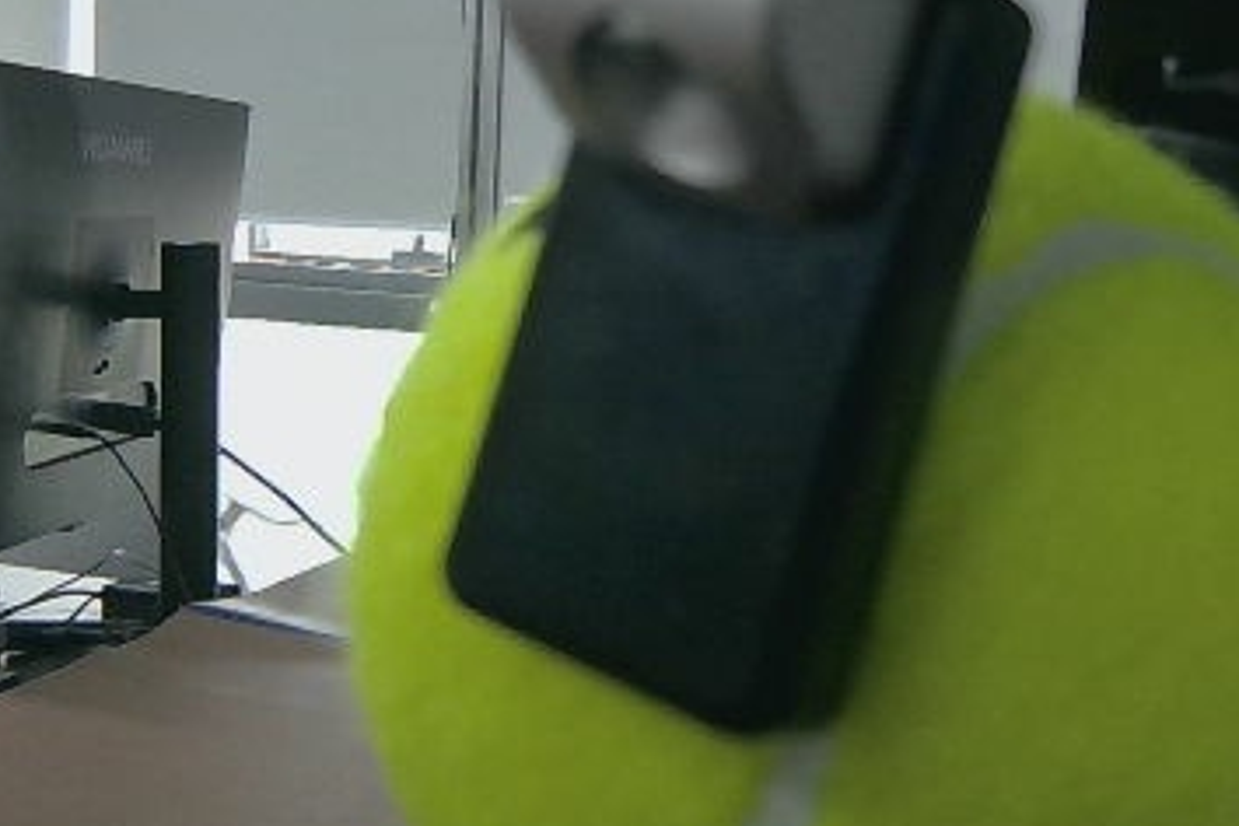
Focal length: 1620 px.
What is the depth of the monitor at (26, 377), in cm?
106.0
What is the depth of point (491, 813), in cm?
9.3
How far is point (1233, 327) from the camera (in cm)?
9.6
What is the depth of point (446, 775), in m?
0.10
